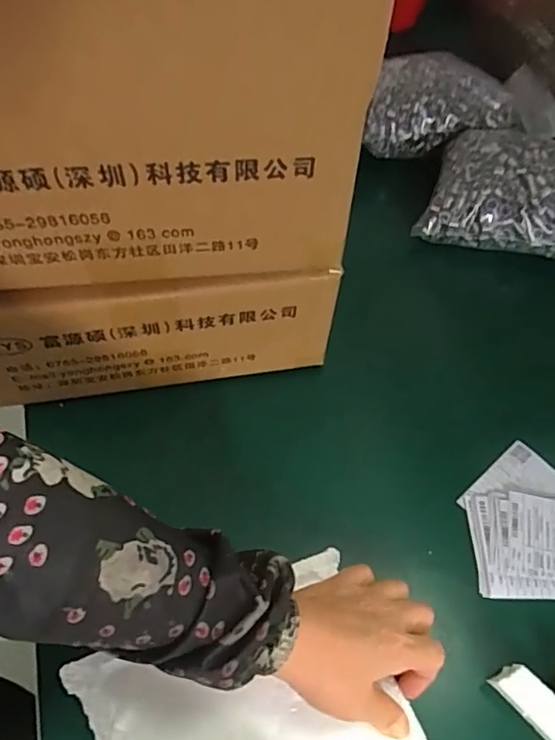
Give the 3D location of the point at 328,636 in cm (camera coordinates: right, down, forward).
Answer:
(2.7, 14.1, 28.1)

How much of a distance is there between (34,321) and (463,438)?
472 millimetres

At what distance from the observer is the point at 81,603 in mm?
220

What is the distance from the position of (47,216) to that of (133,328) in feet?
0.323

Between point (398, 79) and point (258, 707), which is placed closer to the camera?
point (258, 707)

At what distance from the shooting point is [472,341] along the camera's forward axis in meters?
0.636

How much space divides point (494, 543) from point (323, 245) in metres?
0.242

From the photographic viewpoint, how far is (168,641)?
0.800 feet

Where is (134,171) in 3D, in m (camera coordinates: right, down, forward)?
(-0.069, -0.093, 0.303)

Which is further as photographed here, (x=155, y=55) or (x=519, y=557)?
(x=519, y=557)

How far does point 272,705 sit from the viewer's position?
12.29 inches

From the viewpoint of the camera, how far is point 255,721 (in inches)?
12.10

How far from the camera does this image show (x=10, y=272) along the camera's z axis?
0.340m

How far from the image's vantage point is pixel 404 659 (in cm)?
30.3

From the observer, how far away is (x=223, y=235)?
33.9cm

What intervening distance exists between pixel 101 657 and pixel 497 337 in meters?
0.501

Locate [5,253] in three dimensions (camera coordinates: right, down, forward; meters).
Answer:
(-0.147, -0.059, 0.329)

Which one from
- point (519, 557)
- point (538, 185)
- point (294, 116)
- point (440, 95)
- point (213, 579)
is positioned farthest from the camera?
point (440, 95)

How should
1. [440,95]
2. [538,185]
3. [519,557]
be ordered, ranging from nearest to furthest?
[519,557]
[538,185]
[440,95]

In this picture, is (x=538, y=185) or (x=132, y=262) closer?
(x=132, y=262)

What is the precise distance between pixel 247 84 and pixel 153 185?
6.8cm

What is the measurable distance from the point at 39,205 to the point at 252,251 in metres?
0.115

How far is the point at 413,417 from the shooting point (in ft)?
2.196
